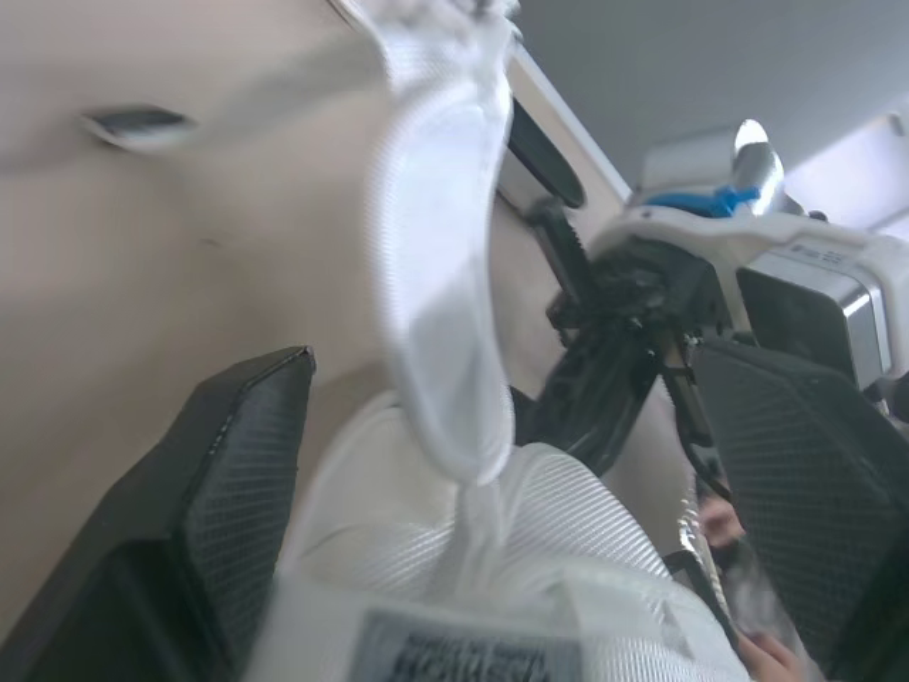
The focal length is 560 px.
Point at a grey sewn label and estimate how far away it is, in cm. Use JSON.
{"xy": [402, 647], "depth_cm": 6.4}
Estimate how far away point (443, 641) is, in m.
0.065
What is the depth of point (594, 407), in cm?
18.7
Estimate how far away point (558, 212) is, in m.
0.200
